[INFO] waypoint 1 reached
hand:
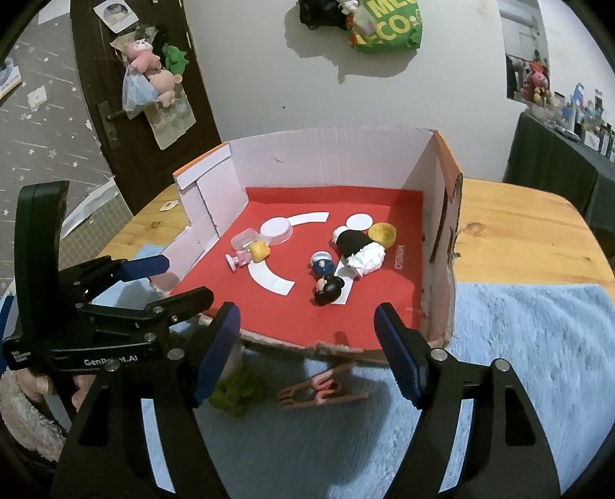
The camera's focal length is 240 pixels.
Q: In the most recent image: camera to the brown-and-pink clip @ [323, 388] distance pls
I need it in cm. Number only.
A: 14
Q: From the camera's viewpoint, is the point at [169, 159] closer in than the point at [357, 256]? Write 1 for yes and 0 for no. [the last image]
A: 0
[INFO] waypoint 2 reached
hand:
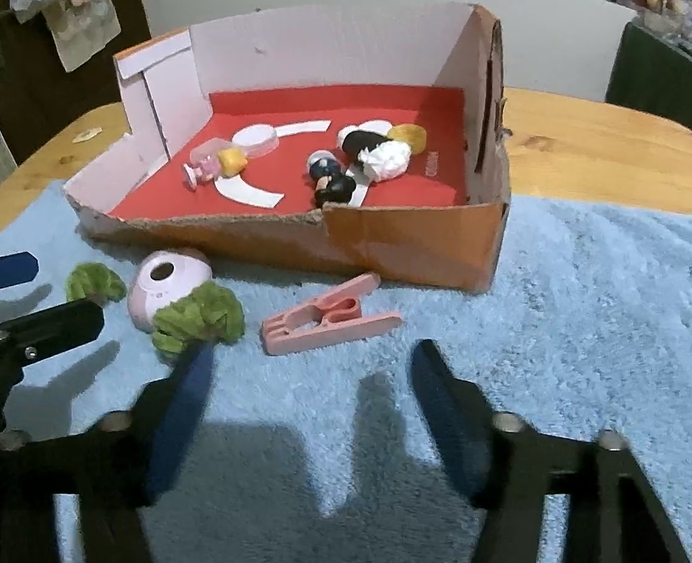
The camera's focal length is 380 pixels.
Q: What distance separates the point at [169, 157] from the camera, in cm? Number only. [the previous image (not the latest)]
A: 113
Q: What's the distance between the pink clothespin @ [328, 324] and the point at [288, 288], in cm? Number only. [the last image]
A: 4
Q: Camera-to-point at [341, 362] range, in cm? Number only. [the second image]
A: 17
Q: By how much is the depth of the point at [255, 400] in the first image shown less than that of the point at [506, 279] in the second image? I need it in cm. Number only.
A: 4
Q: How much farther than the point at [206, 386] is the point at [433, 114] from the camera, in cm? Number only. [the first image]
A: 86
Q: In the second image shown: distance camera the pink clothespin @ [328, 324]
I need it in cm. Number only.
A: 17
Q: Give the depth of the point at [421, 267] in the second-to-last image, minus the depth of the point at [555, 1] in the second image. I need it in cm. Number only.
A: -62
